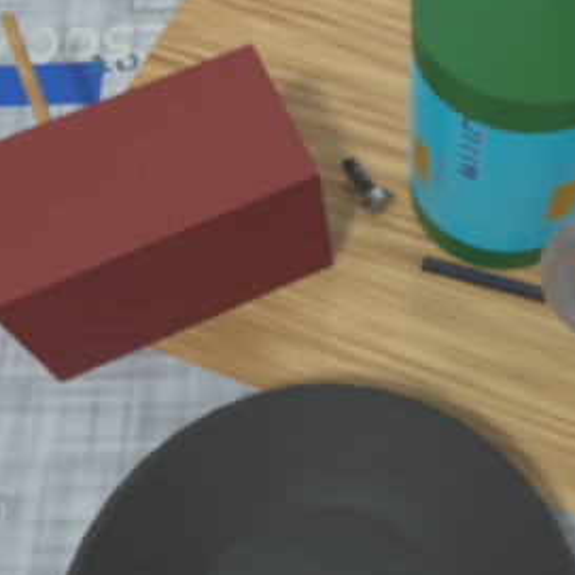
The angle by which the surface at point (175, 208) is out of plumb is 90°.
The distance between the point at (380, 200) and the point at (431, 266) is 2.9 cm.
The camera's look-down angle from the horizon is 65°.
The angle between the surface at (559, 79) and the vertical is 35°.
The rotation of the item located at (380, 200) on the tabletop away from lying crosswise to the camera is 59°.
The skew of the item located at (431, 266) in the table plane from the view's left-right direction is 20°.
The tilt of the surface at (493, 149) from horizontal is 90°.
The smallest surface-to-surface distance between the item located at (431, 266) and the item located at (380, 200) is 2.3 cm.
